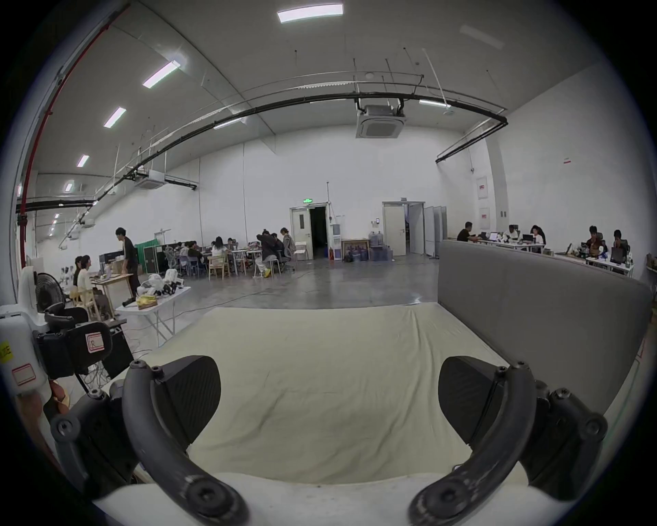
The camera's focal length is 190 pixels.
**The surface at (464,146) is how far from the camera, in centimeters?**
433.2

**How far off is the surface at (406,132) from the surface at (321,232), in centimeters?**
536.0

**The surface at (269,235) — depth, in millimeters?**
5177

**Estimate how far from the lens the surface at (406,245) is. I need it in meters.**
7.477

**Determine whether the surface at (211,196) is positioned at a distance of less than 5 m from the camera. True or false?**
false

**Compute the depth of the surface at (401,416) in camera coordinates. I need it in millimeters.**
499

